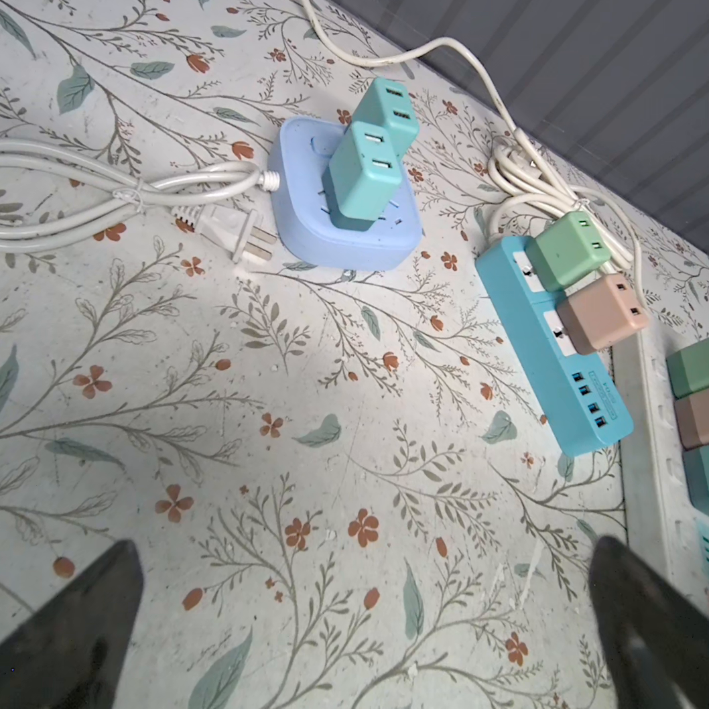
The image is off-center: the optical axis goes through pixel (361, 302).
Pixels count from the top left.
Input: so where's the free blue socket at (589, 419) relative to the camera? x, y, z please, in centimeters, axes x right, y down, z forward.
Output: (15.3, 7.2, 30.8)
